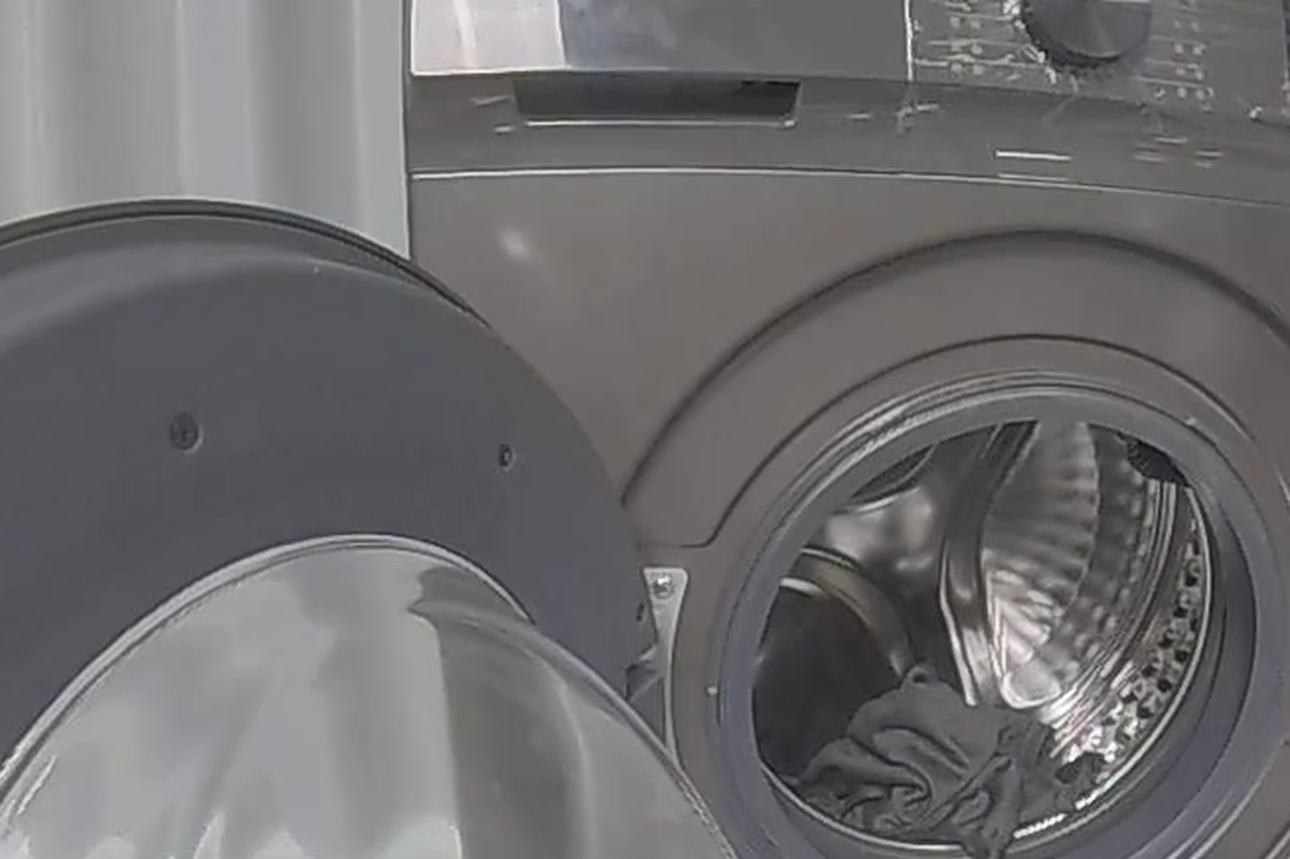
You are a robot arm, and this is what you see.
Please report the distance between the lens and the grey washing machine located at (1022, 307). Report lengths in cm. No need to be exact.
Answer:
46 centimetres or so.
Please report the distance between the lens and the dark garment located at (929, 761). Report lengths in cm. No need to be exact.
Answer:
65 centimetres or so.
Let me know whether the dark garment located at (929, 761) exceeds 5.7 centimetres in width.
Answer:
yes
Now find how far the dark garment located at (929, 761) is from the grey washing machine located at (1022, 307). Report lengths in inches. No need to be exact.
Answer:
My estimate is 12 inches.
